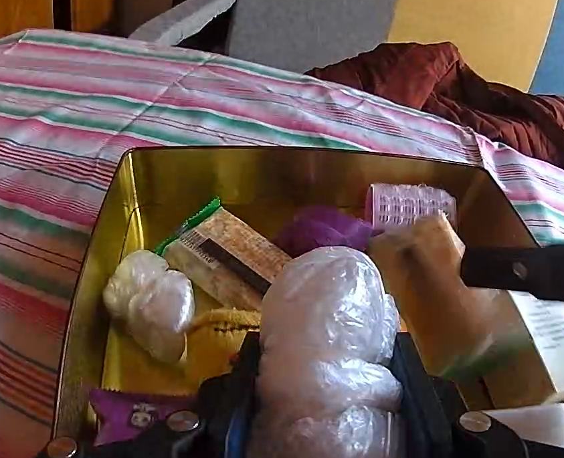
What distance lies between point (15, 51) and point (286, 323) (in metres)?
0.631

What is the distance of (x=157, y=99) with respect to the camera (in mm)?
408

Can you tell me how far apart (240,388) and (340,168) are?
8.92 inches

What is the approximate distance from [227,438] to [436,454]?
0.133ft

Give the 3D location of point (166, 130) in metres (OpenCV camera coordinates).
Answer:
(-0.109, -0.092, 0.369)

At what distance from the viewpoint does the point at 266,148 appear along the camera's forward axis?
0.278m

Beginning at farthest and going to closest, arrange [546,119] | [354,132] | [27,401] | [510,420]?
[546,119], [354,132], [27,401], [510,420]

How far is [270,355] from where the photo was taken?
0.101 meters

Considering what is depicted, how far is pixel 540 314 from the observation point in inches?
7.55

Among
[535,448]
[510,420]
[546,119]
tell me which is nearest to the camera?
[535,448]

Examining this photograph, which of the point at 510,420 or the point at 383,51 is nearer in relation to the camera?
the point at 510,420

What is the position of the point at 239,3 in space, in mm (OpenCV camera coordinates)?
(-116, -547, 890)

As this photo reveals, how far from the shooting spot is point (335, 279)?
0.108 m

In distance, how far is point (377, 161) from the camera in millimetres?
293

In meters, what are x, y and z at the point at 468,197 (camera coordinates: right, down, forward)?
(0.147, -0.025, 0.302)

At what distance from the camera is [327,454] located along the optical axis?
0.081m

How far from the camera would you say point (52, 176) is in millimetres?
307

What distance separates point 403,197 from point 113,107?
0.990 feet

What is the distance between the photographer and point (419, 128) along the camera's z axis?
0.434 metres

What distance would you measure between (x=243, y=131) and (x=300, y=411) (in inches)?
12.73

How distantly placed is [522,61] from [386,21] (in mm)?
347

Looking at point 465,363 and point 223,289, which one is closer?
point 465,363

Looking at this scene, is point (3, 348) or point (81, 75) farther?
point (81, 75)
